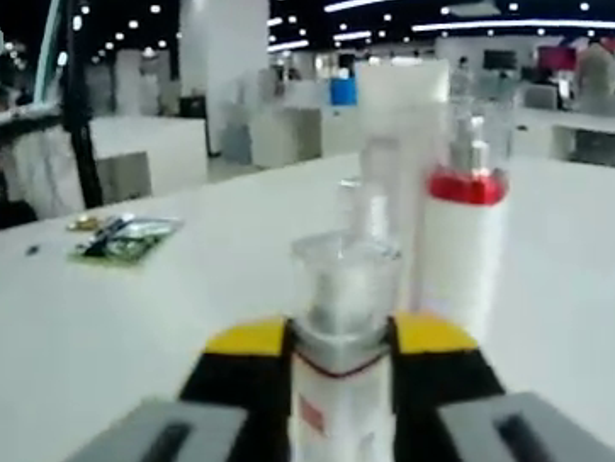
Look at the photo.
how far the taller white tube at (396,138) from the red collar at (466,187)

about 4.9 centimetres

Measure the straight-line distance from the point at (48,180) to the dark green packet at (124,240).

about 82.1 centimetres

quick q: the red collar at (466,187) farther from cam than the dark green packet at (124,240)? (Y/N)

N

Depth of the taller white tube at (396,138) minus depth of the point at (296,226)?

about -27.1 centimetres

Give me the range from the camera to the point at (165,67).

about 491.6 centimetres

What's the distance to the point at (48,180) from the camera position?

about 93.5 centimetres

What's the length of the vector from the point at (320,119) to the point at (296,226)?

about 361.3 centimetres

